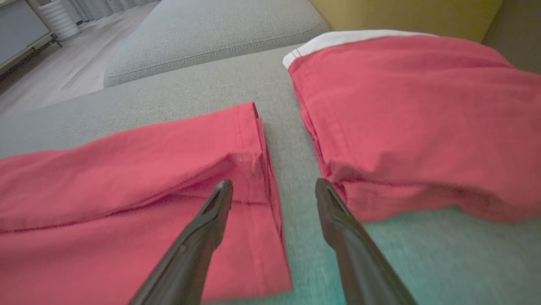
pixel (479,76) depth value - 130mm
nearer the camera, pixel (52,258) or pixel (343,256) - pixel (343,256)
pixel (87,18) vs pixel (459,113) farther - pixel (87,18)
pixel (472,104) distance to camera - 119mm
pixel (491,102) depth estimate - 118mm
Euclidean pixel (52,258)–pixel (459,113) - 264mm
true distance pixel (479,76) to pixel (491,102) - 24mm
